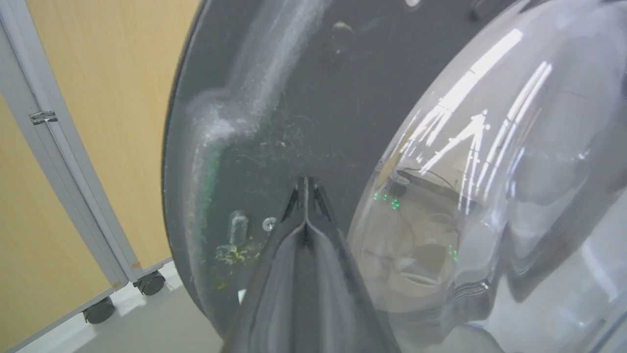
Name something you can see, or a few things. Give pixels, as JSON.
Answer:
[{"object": "wood-toned panel", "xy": [122, 97]}]

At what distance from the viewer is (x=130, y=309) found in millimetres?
619
